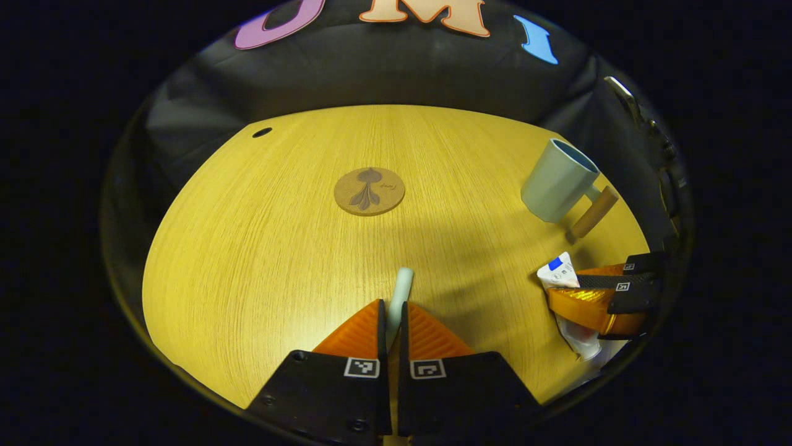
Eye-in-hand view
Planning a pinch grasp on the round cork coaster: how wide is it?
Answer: approx. 79 mm
